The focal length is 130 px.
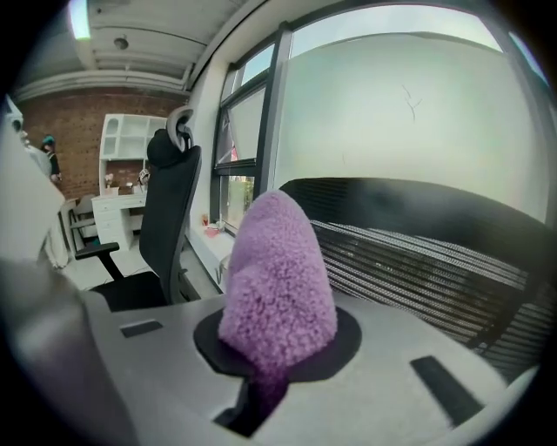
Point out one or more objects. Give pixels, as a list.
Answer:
- cloth [278, 279]
- ribbed mesh [418, 260]

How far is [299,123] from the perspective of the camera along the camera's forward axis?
29.61 inches

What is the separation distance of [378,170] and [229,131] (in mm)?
1724

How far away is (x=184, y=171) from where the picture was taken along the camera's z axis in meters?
0.271

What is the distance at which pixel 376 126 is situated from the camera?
47.6cm

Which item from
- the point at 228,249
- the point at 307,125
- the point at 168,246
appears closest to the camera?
the point at 168,246

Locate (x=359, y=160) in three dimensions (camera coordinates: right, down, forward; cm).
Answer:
(40.0, -30.9, 57.0)

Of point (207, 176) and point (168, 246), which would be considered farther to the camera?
point (207, 176)

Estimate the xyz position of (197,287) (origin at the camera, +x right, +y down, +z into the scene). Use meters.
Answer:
(-0.776, 0.613, 1.026)

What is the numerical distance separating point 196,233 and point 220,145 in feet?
3.674

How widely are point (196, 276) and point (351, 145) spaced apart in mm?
1669

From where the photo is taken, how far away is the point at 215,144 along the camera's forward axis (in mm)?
1412

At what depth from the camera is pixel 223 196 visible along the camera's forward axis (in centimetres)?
162.4

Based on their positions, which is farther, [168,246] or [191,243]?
[191,243]

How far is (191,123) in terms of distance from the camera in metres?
1.202

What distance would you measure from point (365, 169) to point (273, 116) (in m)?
0.741

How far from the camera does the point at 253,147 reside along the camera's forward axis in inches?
45.38

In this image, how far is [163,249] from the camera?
0.972 feet
